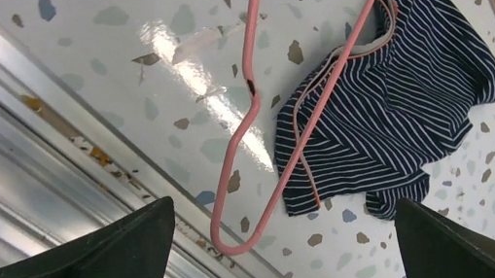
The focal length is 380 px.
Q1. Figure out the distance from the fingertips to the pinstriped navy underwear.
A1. 0.22 m

